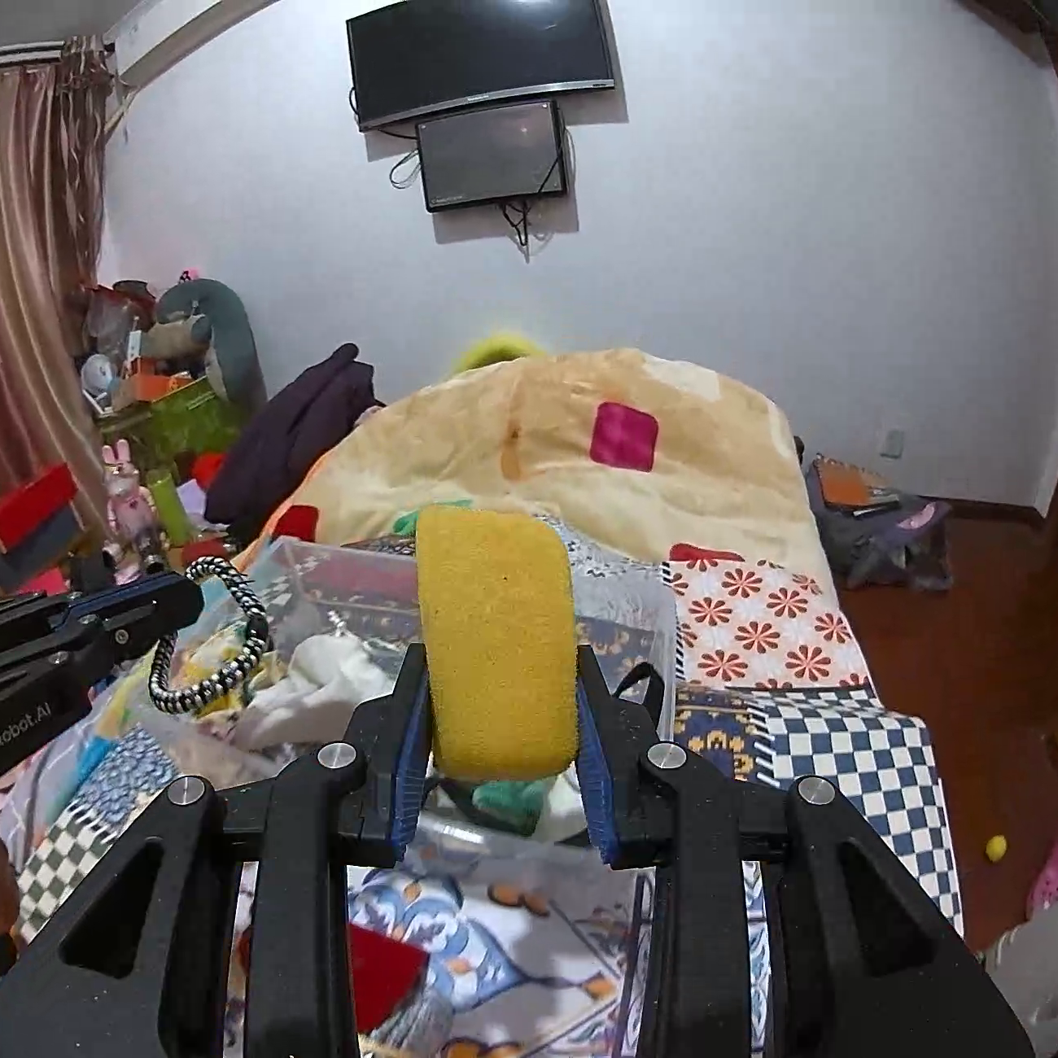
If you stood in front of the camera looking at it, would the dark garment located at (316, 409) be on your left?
no

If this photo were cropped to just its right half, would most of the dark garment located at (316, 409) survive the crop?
no

